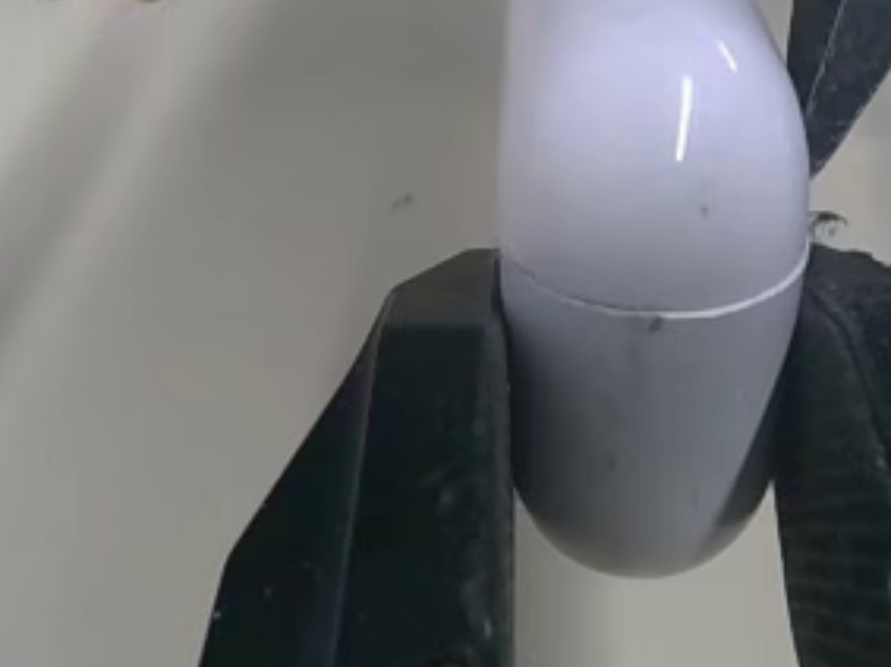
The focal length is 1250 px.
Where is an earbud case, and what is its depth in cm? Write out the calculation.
Position in the image: (646, 136)
Endpoints: (499, 231), (807, 231)
Size in pixels = 807 − 499 = 308 px
Physical size ≈ 2.0 cm
Distance from the camera = focal length × physical size ÷ size in pixels = 1250 × 2.0 ÷ 308 = 8.1 cm
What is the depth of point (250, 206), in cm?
23.7
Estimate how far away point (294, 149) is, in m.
0.253
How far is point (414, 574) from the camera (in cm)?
6.4
